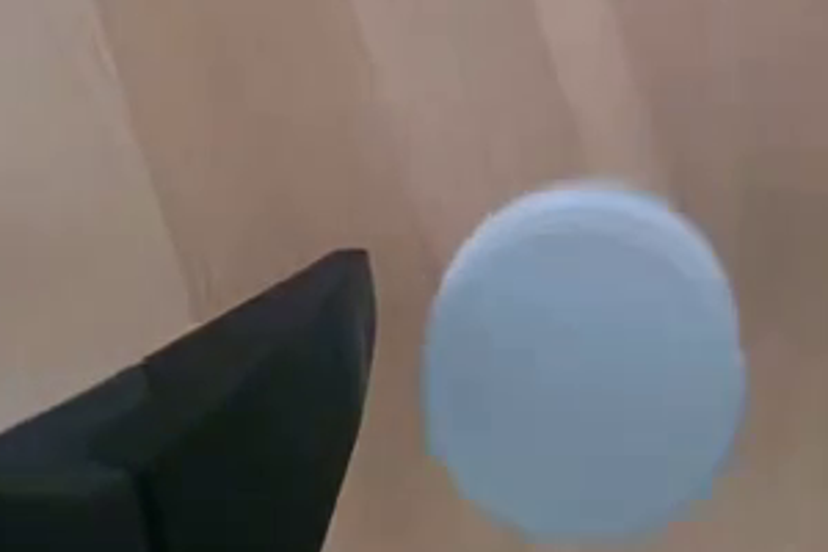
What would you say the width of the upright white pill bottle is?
About 3.5 centimetres
